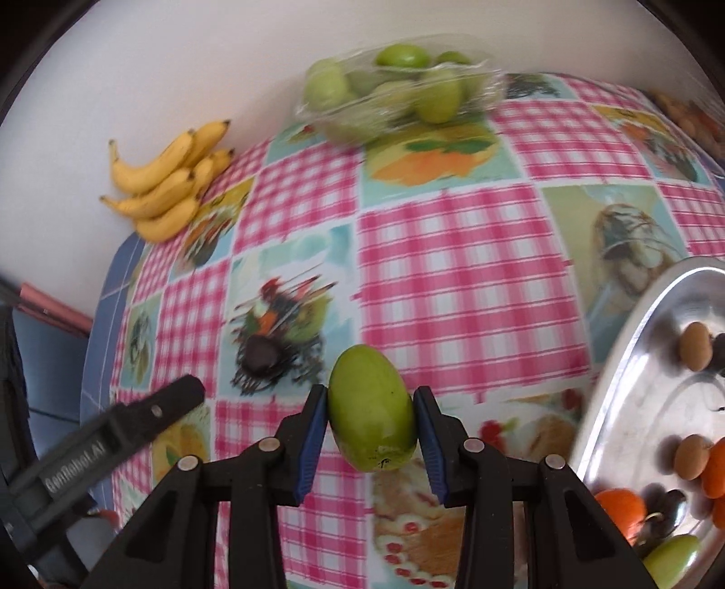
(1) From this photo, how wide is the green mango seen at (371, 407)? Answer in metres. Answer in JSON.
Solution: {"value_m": 0.035}
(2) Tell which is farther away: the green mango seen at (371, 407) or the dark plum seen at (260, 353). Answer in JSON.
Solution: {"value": "dark plum"}
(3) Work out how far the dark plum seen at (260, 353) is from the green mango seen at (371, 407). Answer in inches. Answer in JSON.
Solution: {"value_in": 3.4}
